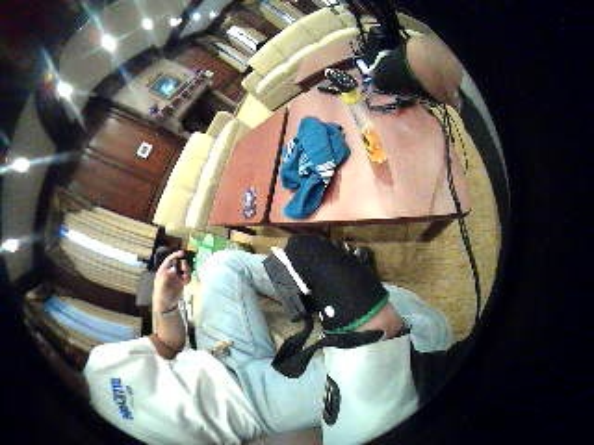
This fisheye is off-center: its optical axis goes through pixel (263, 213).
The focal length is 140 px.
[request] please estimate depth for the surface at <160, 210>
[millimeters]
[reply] I'd estimate 1536 mm.
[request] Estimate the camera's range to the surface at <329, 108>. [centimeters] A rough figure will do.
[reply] Roughly 47 cm.
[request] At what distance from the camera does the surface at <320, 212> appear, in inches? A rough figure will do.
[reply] Its depth is about 15 in.
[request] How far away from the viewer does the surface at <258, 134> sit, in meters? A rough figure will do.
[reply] Depth: 0.88 m.
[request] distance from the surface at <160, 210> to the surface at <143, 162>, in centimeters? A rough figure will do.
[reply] Approximately 189 cm.
